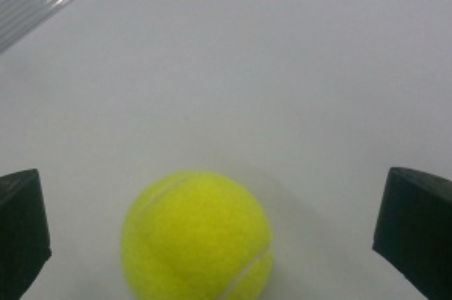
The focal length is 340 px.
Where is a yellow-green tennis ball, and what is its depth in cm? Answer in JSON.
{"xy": [196, 236], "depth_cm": 12.2}
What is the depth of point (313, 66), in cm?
22.0
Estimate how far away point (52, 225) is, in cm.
20.9
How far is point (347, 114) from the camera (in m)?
0.20
